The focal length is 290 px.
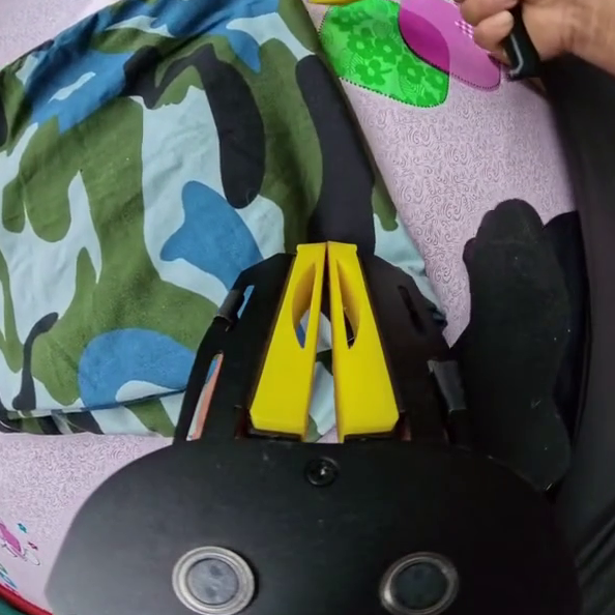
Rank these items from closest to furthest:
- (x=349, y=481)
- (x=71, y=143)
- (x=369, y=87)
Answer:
(x=349, y=481)
(x=71, y=143)
(x=369, y=87)

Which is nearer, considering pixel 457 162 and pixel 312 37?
pixel 312 37

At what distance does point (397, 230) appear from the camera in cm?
18.0

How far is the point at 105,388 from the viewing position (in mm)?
156

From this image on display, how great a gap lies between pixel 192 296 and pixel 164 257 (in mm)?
30

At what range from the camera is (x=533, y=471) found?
15.7 cm

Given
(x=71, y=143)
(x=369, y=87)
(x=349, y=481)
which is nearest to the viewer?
(x=349, y=481)

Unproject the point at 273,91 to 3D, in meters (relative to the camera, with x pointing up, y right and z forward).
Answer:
(0.142, -0.023, 0.158)

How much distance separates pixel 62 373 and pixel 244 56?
0.821 feet

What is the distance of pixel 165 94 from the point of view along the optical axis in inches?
5.95

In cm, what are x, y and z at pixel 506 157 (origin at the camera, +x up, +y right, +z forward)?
(13.9, 19.9, 22.1)

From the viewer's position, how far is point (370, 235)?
6.97 inches

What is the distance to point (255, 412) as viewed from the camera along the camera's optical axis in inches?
2.73

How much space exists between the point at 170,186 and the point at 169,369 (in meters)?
0.11

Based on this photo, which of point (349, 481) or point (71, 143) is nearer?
point (349, 481)

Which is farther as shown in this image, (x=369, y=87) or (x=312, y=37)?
(x=369, y=87)

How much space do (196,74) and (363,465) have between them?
9.06 inches

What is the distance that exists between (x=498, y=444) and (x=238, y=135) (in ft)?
0.88

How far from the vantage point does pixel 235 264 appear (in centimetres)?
16.7

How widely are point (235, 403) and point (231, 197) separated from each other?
0.13 meters

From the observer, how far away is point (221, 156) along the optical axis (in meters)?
0.16

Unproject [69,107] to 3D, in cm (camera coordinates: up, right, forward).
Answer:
(13.8, -18.2, 13.9)

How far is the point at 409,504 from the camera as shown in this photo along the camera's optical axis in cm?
4.8
